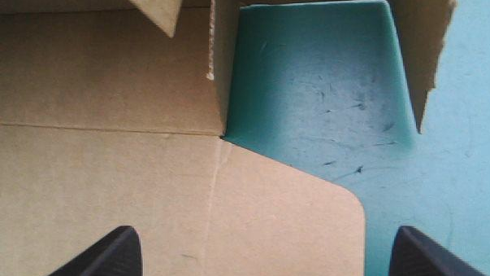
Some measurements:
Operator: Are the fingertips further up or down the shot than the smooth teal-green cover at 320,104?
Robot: In the shot, the fingertips appear further down.
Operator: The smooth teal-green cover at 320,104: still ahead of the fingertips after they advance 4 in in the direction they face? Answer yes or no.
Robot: yes
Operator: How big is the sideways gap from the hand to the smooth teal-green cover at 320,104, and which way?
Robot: Something like 3.9 cm to the right.
